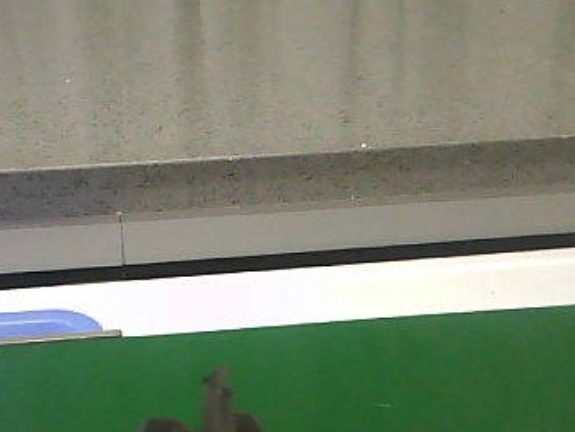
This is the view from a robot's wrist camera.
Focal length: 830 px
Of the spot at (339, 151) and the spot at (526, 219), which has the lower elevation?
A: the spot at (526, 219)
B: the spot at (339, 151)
A: the spot at (526, 219)
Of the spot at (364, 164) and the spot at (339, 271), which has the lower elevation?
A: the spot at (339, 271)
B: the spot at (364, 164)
A: the spot at (339, 271)
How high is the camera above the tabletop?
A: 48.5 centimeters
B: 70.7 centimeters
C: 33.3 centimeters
C: 33.3 centimeters
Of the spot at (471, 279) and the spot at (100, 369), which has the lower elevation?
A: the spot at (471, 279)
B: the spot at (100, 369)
A: the spot at (471, 279)
